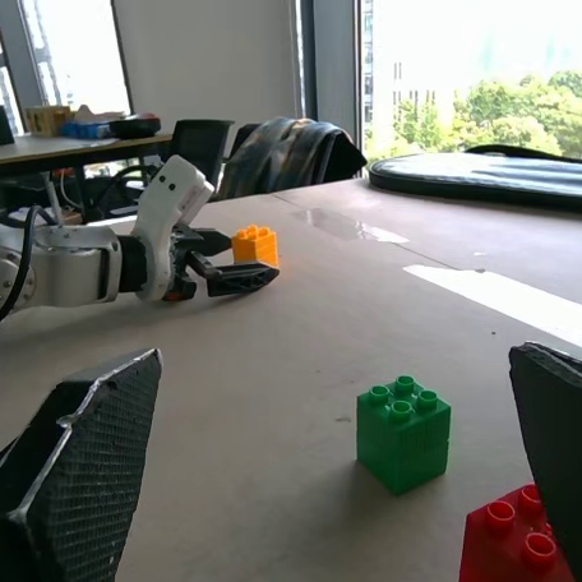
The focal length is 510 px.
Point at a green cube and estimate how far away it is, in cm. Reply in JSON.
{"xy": [405, 421], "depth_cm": 21.5}
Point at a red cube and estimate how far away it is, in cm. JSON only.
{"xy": [514, 571], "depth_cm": 15.3}
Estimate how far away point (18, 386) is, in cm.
32.5
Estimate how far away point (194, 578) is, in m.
0.195
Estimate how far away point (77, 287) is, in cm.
38.2
